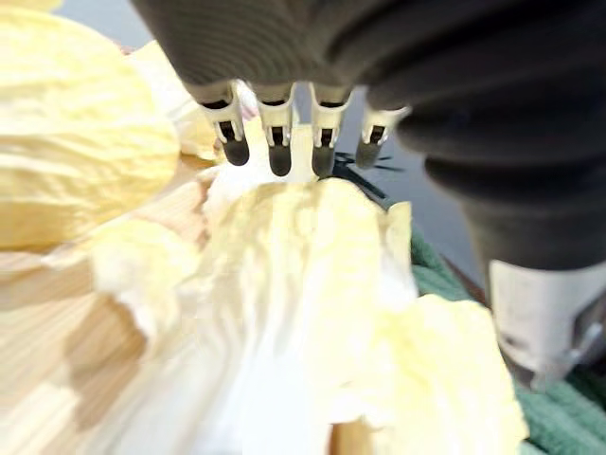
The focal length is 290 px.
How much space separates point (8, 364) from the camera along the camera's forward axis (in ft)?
0.387

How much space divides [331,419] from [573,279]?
87 millimetres

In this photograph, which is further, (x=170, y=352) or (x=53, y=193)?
(x=53, y=193)

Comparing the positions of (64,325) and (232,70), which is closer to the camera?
(232,70)

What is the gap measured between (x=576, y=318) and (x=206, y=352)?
124 mm

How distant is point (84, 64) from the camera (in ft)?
0.423

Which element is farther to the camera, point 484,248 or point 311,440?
point 484,248

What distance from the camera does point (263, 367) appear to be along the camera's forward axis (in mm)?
65

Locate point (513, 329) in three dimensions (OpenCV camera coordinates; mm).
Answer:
(81, 37, 114)

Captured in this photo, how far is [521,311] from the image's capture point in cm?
10.8

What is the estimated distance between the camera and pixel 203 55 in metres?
0.072

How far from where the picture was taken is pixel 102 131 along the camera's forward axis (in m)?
0.136

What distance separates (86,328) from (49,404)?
3.2 cm

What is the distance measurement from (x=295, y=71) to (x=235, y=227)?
0.051 metres

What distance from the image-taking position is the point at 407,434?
0.235ft

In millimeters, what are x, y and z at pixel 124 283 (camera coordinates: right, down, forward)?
(-92, 23, 141)

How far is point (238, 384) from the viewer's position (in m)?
0.063
